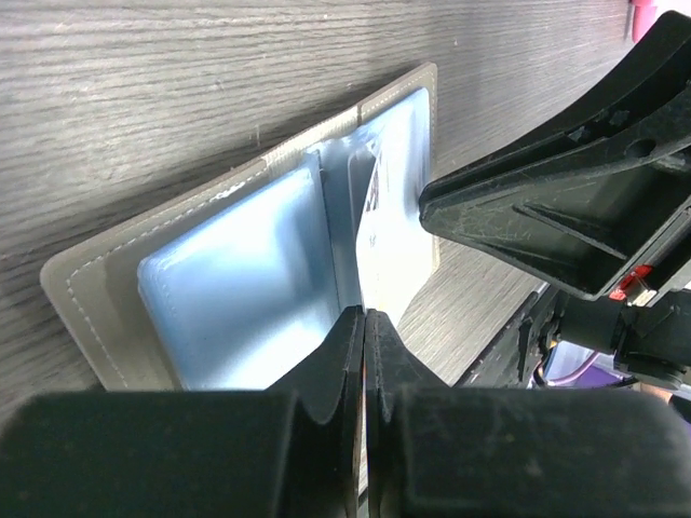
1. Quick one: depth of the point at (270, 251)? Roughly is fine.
128 mm
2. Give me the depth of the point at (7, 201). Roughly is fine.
94 mm
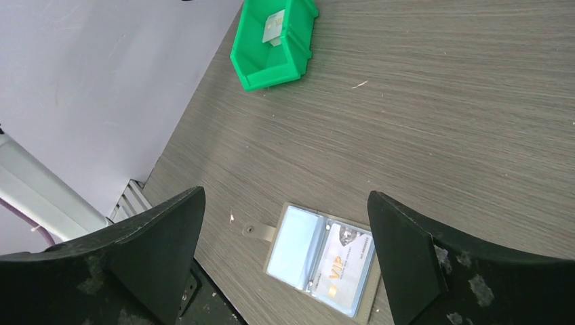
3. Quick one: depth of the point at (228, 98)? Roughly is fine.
609 mm
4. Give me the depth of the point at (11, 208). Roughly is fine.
360 mm
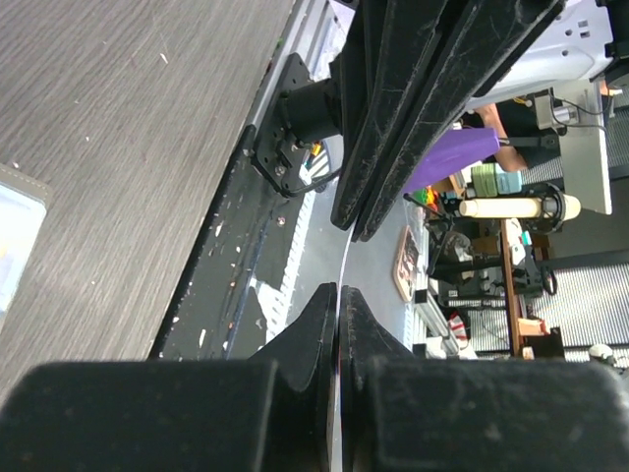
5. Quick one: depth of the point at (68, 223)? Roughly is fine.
263 mm
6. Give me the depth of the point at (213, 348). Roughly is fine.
348 mm
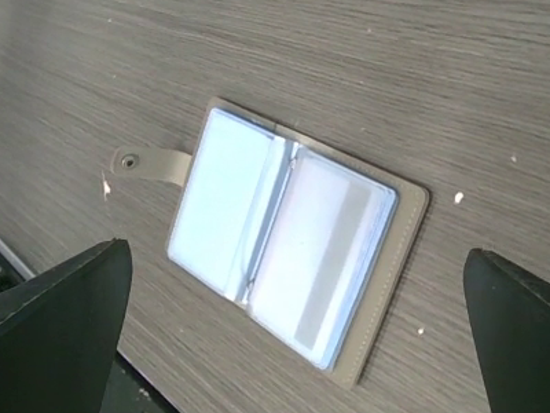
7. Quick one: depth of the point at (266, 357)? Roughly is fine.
331 mm
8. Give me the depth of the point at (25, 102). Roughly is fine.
541 mm
